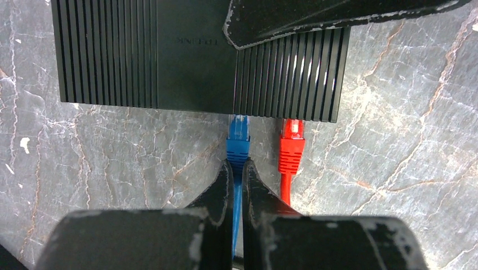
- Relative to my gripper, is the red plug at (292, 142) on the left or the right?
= right
